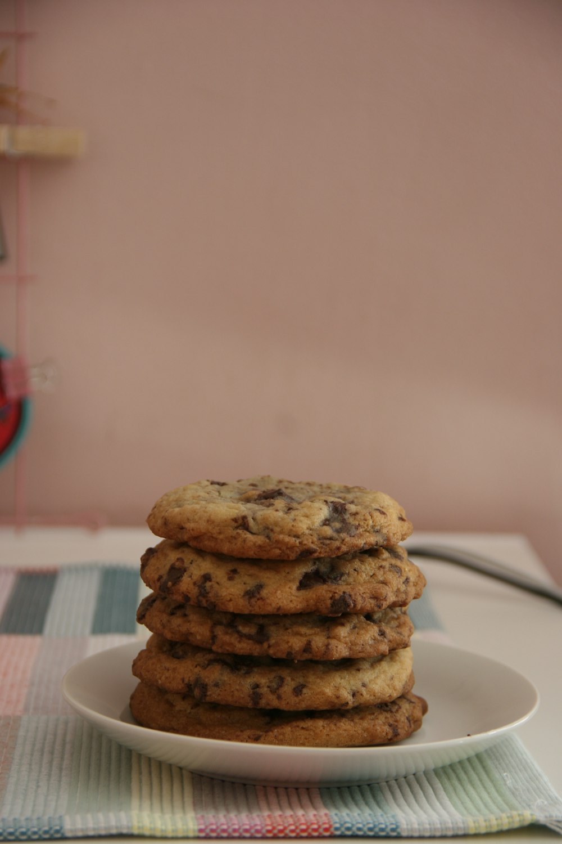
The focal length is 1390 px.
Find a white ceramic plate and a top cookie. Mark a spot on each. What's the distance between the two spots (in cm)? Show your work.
White ceramic plate: at (440, 739), depth ≈ 50.6 cm
Top cookie: at (278, 518), depth ≈ 47.6 cm
Gap in the image plane ≈ 10.1 cm
Depth gap = 50.6 − 47.6 = 3.0 cm
Distance = √(gap in the image plane² + depth gap²) = √(10.1² + 3.0²) = 10.5 cm
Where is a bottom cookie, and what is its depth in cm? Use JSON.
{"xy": [277, 721], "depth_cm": 47.7}
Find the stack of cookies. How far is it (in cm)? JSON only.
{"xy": [277, 615], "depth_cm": 47.8}
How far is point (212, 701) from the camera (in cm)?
47.4
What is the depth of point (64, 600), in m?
0.73
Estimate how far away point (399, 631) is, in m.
0.50
